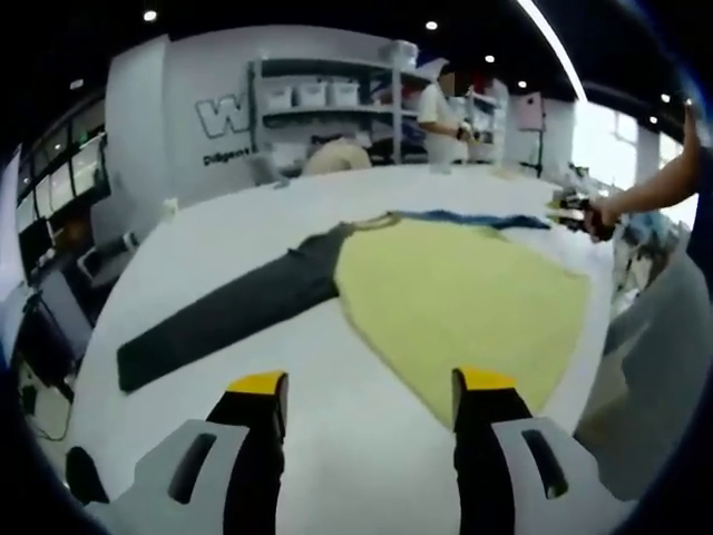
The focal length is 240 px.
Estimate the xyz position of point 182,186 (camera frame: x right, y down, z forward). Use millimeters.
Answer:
(-1871, -853, 1829)

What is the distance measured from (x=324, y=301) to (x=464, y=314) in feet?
0.538

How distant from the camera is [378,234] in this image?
0.421 meters

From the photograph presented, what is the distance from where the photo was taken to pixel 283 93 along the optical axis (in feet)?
5.262

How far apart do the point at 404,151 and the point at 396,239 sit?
2.684m

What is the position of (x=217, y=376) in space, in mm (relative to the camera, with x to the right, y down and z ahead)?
(-141, 104, 183)

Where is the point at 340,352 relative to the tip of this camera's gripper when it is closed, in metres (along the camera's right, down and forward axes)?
(-0.019, 0.030, 0.092)

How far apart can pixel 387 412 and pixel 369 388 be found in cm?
2.8

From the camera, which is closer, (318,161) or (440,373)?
(440,373)

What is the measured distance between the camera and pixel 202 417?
14.2 centimetres

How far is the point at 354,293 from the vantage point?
11.01 inches

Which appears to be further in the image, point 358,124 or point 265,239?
point 358,124

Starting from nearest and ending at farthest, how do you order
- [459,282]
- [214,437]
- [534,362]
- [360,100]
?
[214,437]
[534,362]
[459,282]
[360,100]

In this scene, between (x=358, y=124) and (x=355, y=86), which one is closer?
(x=355, y=86)

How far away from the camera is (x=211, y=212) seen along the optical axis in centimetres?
66.7

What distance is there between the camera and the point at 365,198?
2.179 ft

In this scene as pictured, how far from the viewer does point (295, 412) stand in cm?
16.1

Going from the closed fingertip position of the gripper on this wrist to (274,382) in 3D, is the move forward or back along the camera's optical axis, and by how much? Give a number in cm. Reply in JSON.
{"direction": "back", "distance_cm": 3.4}

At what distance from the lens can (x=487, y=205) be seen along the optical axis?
633 millimetres

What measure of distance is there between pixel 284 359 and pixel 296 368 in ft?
0.055

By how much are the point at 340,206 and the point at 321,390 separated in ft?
1.648

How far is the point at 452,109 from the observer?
1.352 m

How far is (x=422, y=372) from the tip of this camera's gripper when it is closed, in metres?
0.095

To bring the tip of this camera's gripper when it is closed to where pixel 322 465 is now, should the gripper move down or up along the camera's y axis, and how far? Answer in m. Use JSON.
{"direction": "down", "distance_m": 0.088}

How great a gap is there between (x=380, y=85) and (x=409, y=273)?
3.272 m

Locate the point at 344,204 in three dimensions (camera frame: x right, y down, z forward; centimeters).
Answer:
(-4.7, -17.2, 62.0)

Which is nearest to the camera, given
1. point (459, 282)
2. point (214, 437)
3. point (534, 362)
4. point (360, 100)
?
point (214, 437)
